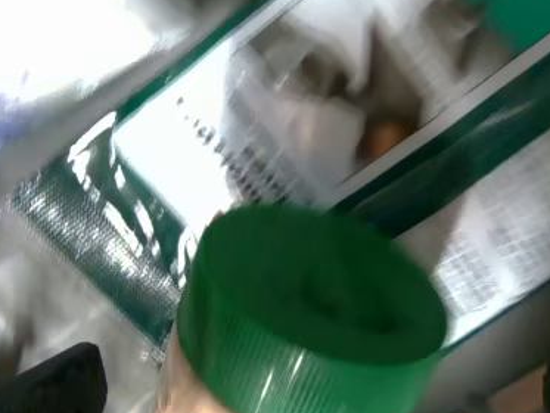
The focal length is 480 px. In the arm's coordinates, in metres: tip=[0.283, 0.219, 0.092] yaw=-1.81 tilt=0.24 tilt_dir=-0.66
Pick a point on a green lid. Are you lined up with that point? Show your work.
Green lid: pixel (298, 384)
Spot straight below the gripper: (318, 369)
Error right in the image: about -0.004 m
Error up in the image: about -0.001 m
Image right, in the arm's axes = (cos(yaw), sin(yaw)) = (cos(-1.81), sin(-1.81)) = (-0.237, -0.972)
Image up, in the arm's axes = (-sin(yaw), cos(yaw)) = (0.972, -0.237)
Move = error right * image right + error up * image up = -0.004 * (-0.237, -0.972) + (-0.001) * (0.972, -0.237) = (0.000, 0.004) m
Target = tip + move = (0.283, 0.219) + (0.000, 0.004) = (0.283, 0.223) m
Length of the move = sqrt(0.000^2 + 0.004^2) = 0.004 m
Lined up (within 0.02 m)? 0.004 < 0.02, so yes
